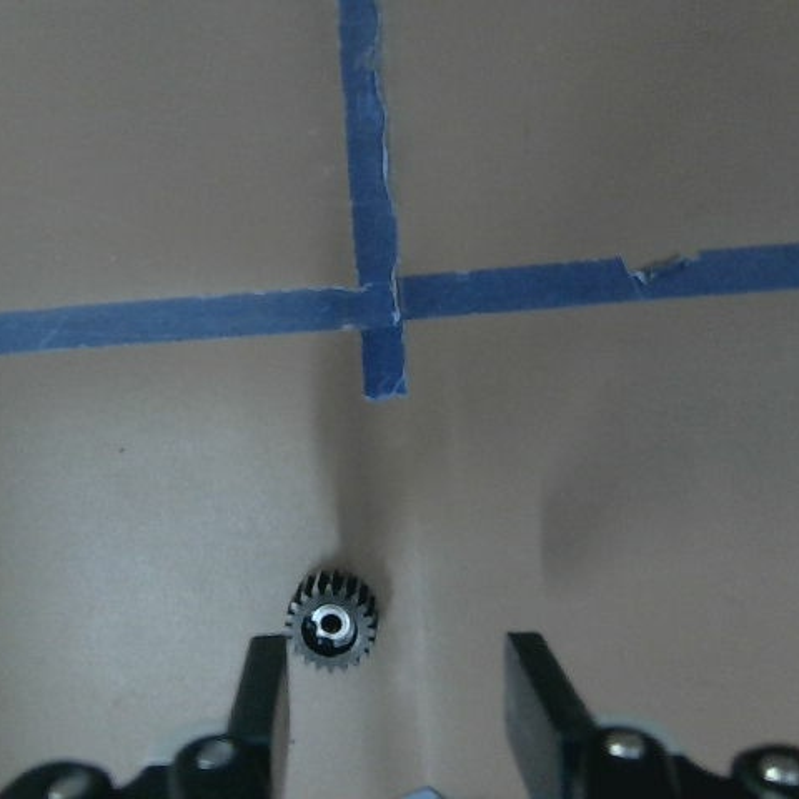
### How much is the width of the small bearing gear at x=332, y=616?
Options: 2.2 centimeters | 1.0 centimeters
2.2 centimeters

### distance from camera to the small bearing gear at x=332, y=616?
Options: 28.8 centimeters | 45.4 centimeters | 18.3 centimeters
18.3 centimeters

